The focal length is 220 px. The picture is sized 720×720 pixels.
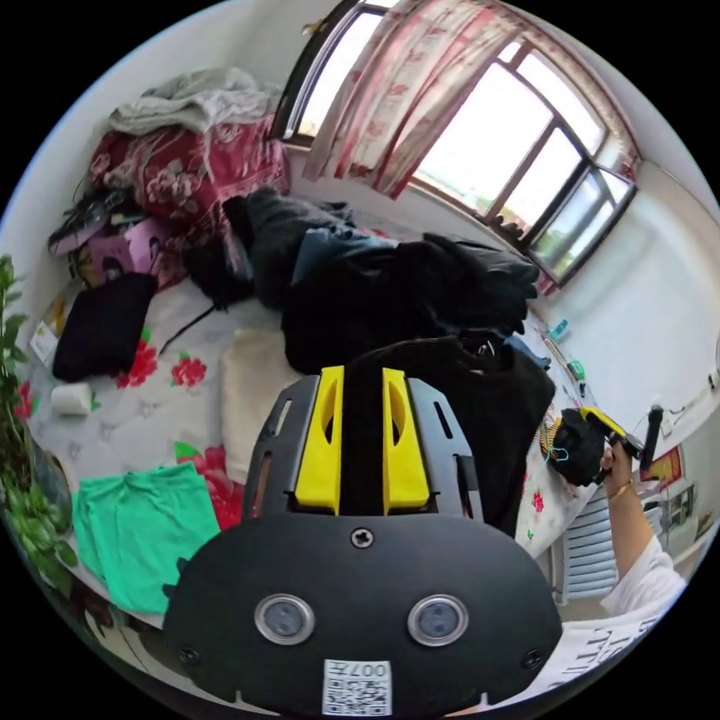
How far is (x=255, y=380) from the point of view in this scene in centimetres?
41.6

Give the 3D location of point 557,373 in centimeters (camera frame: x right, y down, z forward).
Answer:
(149.7, 8.1, 123.0)

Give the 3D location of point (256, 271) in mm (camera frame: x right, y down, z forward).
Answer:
(-280, -242, 526)

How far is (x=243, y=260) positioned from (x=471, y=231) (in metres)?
1.670

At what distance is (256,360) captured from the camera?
0.452 metres

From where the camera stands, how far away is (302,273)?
1.587 ft

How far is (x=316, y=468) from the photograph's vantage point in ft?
0.221

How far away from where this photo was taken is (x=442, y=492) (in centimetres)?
5.9

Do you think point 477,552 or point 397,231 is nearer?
point 477,552

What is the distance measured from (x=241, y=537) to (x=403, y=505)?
0.049m

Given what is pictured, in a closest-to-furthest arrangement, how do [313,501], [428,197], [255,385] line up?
[313,501] < [255,385] < [428,197]

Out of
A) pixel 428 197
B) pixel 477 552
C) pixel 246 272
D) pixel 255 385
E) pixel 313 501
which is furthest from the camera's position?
pixel 428 197

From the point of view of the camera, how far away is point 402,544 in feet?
0.138

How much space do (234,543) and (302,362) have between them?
17.80 inches

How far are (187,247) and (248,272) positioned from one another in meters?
0.283

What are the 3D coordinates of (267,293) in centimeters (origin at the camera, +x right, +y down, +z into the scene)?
(-25.4, -18.3, 55.2)

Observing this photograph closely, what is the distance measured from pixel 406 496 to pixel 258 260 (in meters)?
0.614

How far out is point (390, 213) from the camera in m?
1.338

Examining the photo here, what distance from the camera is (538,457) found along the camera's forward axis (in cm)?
65.9

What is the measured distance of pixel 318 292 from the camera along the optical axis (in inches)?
18.45

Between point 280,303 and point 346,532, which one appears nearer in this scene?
point 346,532

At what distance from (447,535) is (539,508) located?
0.915m

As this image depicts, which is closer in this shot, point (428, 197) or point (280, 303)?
point (280, 303)
